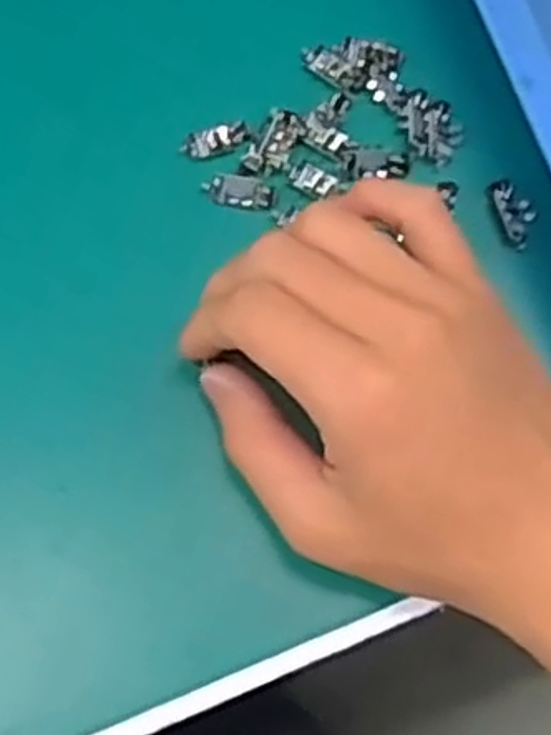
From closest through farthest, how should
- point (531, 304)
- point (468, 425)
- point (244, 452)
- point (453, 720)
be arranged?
point (468, 425), point (244, 452), point (531, 304), point (453, 720)

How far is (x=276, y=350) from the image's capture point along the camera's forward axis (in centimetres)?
30.0

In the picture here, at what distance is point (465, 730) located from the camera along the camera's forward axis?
0.99m

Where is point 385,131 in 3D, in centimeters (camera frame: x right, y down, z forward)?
(4.1, -8.7, 38.3)

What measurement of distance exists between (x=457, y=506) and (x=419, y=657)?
31.66 inches

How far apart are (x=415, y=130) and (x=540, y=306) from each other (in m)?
0.08

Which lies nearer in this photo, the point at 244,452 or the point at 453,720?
the point at 244,452

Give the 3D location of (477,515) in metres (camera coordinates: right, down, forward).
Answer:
(0.054, 0.039, 0.294)

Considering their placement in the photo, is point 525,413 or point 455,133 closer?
point 525,413

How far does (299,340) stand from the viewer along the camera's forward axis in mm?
297

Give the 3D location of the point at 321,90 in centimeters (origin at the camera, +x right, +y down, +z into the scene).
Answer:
(1.8, -10.5, 38.8)

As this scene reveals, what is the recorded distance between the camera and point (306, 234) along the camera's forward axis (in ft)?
1.02

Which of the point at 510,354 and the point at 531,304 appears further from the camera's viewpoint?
the point at 531,304

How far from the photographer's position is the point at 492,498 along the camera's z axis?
0.29m

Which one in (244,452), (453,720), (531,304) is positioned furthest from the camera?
(453,720)

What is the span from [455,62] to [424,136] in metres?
0.03

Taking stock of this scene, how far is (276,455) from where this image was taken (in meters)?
0.32

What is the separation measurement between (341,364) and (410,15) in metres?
0.17

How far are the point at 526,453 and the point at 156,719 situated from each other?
0.462ft

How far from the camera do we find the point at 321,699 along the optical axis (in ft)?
3.47

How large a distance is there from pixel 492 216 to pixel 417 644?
75.4cm

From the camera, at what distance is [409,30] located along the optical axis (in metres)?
0.39

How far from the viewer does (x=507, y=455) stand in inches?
11.55
